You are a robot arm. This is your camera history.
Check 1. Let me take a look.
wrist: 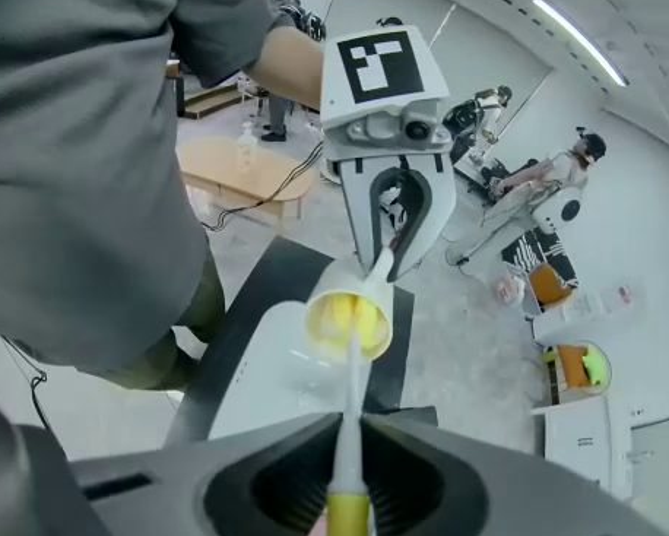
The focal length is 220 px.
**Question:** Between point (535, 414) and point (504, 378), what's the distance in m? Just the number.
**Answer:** 0.51

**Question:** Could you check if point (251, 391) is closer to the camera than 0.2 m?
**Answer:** nope

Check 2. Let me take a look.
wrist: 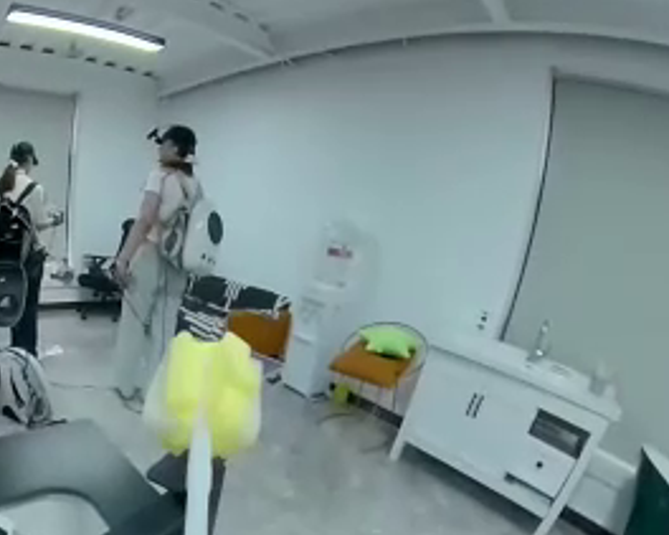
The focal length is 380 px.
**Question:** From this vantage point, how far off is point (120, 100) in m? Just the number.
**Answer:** 4.14

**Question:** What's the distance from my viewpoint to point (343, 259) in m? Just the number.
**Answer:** 2.88

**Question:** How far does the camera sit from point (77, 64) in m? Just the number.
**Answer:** 3.68

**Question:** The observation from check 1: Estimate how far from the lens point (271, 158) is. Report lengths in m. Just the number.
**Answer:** 1.48

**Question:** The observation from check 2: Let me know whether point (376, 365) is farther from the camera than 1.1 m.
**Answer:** yep

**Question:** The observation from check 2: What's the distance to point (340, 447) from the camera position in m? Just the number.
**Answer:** 2.21

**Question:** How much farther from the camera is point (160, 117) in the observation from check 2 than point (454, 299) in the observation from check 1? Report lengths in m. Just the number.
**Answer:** 2.74

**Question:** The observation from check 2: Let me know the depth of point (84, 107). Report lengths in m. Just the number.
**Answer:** 3.85

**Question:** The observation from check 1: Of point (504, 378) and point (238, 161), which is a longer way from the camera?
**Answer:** point (504, 378)

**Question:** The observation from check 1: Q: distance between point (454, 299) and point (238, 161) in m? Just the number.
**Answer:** 1.98

